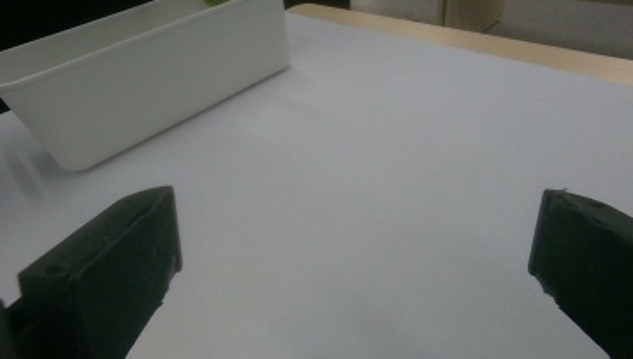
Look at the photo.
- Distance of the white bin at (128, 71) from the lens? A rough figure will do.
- Around 32 centimeters.
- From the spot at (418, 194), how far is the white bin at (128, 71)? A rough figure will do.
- Around 26 centimeters.
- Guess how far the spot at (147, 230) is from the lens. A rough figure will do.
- Around 7 centimeters.
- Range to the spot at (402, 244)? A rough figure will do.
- Around 24 centimeters.
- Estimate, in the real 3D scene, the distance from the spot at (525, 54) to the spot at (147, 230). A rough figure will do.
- Around 48 centimeters.
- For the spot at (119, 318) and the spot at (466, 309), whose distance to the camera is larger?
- The spot at (466, 309).
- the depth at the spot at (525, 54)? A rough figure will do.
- Around 43 centimeters.
